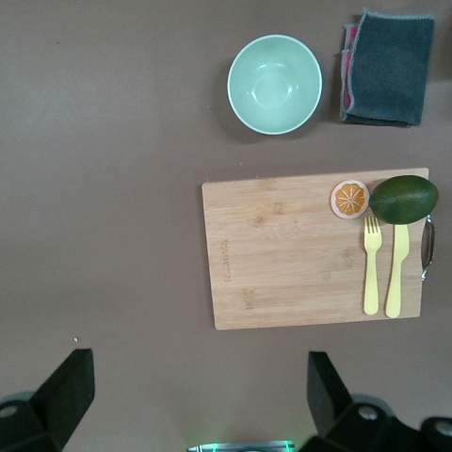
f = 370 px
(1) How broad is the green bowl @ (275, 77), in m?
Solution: Around 0.119 m.
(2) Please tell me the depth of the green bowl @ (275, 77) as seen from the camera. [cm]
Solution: Around 49.3 cm.
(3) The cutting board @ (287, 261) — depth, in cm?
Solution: Around 56.0 cm.
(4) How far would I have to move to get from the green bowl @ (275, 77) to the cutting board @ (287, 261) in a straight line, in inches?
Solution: Around 10.5 in.
